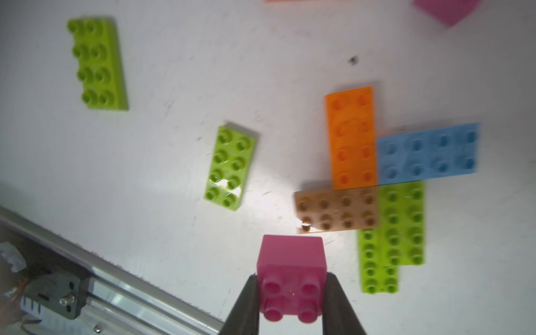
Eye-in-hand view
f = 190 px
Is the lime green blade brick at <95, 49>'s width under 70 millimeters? Yes
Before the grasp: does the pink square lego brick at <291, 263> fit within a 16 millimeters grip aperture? No
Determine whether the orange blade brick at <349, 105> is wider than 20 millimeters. Yes
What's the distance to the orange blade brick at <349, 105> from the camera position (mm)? 133 millimeters
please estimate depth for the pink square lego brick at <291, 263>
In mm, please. 84 millimeters
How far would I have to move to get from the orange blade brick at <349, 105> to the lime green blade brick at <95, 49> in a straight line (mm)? 207 millimeters
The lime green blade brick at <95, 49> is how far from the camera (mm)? 154 millimeters
